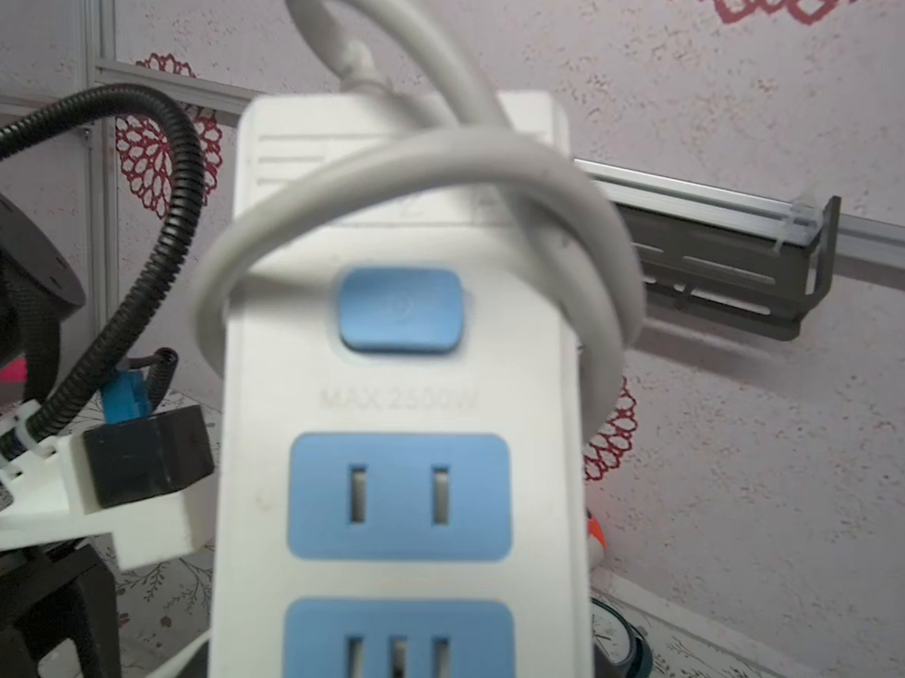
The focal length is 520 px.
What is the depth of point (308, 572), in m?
0.072
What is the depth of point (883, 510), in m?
0.515
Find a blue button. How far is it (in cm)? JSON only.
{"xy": [397, 302], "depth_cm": 7.6}
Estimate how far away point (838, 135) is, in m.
0.451
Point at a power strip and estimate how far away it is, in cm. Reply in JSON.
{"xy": [402, 647], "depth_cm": 7.1}
